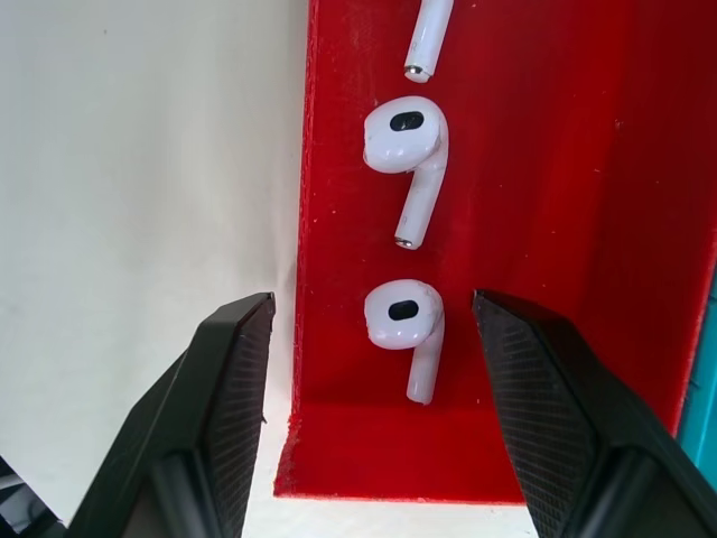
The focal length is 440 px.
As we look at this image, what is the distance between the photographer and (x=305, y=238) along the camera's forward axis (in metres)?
0.109

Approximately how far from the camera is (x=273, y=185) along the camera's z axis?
11.3 centimetres

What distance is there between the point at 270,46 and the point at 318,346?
0.076 m

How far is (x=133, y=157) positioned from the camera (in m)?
0.113

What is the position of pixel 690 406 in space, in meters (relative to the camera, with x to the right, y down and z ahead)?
(0.071, 0.029, 0.092)

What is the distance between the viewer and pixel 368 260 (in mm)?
111

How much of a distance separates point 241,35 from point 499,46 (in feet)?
0.202

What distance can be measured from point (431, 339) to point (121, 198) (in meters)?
0.087

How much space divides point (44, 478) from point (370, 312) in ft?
0.342

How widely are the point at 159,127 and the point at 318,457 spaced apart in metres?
0.089

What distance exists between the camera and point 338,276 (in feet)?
0.365

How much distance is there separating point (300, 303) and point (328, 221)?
2.1 cm

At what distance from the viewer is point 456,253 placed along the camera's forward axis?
111 millimetres

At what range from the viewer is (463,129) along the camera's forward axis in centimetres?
10.5

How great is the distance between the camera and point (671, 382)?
0.084m

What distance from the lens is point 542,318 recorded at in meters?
0.075

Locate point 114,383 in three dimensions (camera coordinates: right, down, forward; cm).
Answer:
(-6.5, 3.2, 12.1)

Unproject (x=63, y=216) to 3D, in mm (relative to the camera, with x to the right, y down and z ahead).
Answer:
(-75, -13, 115)
